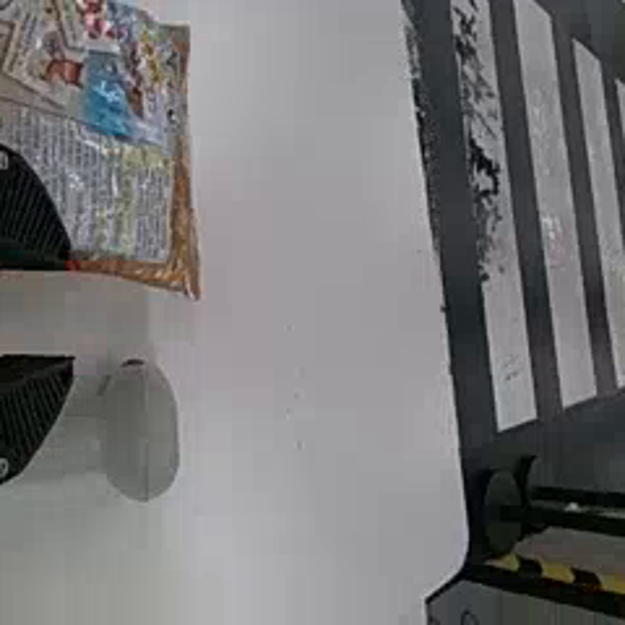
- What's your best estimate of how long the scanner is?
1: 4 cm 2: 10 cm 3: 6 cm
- 3
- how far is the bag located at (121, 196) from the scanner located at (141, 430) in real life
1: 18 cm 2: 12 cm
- 2
